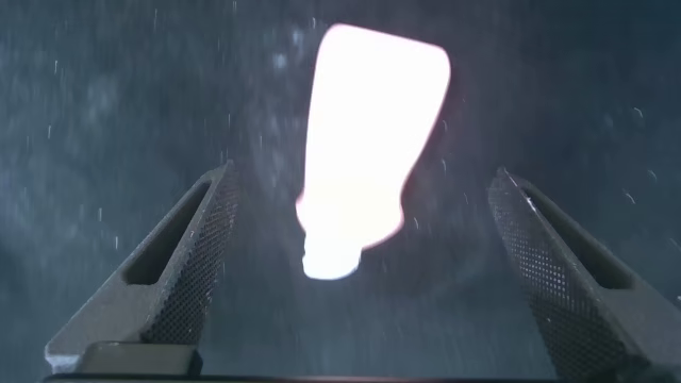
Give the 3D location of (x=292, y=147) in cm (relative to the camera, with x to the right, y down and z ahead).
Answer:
(-2.2, -2.3, 16.8)

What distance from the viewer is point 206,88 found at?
0.160 metres

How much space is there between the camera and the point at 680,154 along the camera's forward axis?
162 millimetres

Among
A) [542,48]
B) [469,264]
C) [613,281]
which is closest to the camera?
[613,281]

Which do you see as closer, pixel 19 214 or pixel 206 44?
pixel 206 44

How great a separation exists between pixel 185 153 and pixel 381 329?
0.148m

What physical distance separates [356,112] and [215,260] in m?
0.076

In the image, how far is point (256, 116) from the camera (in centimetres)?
16.3

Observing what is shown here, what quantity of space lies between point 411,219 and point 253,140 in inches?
3.50

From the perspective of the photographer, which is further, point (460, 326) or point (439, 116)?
point (460, 326)

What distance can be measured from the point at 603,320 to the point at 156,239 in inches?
3.97

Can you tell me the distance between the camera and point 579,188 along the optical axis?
170 millimetres

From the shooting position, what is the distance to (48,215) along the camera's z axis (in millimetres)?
188

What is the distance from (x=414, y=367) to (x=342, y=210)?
5.03 inches

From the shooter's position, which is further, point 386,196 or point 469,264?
point 469,264

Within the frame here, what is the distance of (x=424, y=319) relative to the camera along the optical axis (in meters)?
0.203

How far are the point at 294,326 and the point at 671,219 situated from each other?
0.210 metres

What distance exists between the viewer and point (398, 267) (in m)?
0.191

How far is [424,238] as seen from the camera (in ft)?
0.602

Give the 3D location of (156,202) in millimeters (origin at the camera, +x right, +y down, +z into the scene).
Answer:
(-96, 4, 183)

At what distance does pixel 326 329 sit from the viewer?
0.209 metres

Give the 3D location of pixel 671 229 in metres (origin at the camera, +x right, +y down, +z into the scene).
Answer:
(0.172, 0.017, 0.176)

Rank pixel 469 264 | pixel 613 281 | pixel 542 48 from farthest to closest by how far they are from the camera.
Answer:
pixel 469 264, pixel 542 48, pixel 613 281
